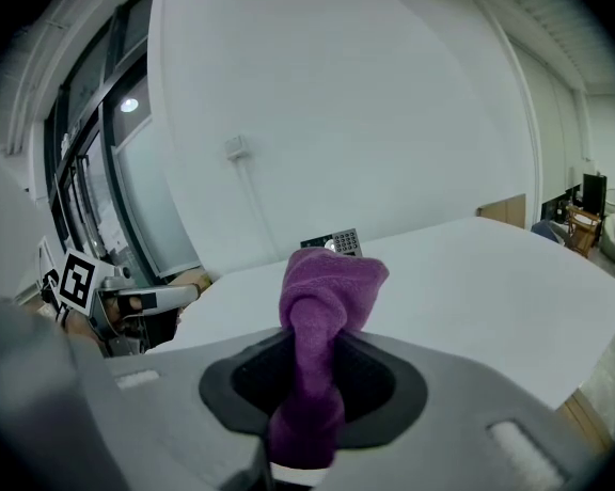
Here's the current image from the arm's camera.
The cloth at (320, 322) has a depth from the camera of 9.4cm.
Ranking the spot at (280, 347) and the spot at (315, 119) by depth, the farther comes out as the spot at (315, 119).
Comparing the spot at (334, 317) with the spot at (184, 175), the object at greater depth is the spot at (184, 175).
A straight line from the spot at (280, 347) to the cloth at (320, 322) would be 2.8cm long.
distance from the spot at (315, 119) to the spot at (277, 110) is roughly 15.4cm
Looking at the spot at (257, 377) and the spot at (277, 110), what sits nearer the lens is the spot at (257, 377).
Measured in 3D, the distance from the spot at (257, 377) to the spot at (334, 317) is 5.6cm.
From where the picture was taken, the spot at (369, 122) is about 52.1cm away.
